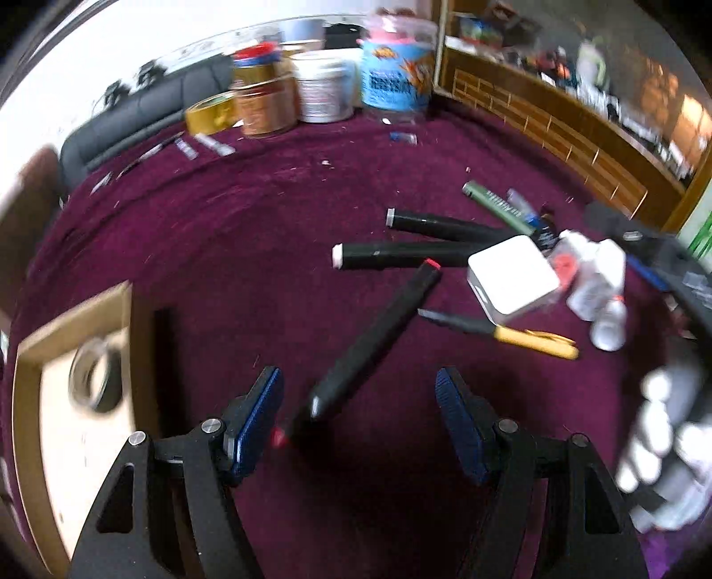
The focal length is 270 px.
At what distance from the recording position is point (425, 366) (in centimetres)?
15.0

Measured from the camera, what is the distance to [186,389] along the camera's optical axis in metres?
0.138

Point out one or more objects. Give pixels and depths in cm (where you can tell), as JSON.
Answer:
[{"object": "white charger", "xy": [511, 278], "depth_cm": 15.2}, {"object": "sofa", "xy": [133, 116]}, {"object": "cardboard tray", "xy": [26, 356]}, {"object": "yellow pen", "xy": [529, 336], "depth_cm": 15.4}, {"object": "tape roll", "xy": [95, 379]}]

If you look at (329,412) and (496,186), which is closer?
(329,412)

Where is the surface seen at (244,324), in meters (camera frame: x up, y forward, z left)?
(-0.014, 0.162, 0.071)

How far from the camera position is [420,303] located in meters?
0.168

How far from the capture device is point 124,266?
0.190 meters

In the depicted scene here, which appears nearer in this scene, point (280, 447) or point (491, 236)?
point (280, 447)

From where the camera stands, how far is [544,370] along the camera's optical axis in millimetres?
145

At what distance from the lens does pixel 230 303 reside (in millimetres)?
170

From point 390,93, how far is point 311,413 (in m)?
0.364

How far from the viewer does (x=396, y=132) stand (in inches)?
11.81

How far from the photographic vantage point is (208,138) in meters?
0.311

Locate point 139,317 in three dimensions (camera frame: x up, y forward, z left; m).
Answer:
(-0.010, 0.135, 0.140)

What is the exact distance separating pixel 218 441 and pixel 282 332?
0.314 ft

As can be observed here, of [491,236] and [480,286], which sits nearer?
[480,286]

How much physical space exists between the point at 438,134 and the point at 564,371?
31.3 cm

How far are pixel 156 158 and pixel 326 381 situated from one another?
0.443m
